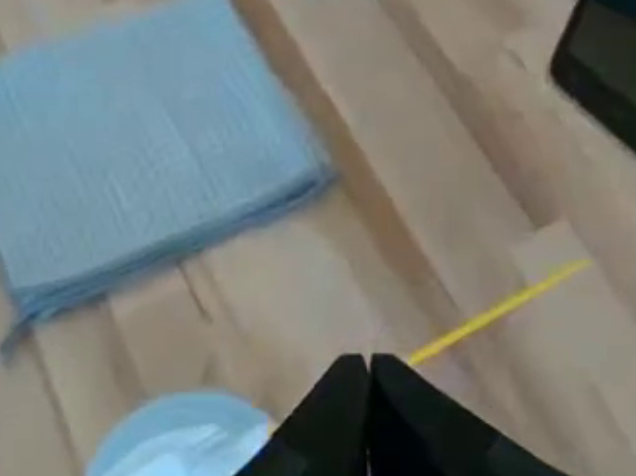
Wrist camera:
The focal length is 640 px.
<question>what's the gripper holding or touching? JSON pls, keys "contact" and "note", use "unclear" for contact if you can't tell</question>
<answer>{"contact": "unclear", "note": "a thin yellow stick runs behind the fingertips, can't tell if they touch it"}</answer>
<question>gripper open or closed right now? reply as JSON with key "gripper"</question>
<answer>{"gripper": "closed"}</answer>
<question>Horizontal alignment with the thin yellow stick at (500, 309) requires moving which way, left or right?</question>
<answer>right</answer>
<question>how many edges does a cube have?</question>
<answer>A cube has 12 edges.</answer>
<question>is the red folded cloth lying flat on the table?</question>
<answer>The folded cloth is lying flat on the table, but it's blue, not red.</answer>
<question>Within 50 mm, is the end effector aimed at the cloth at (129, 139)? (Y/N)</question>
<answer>N</answer>
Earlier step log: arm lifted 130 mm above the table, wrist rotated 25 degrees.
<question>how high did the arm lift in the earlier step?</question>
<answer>The arm lifted 130 mm above the table.</answer>
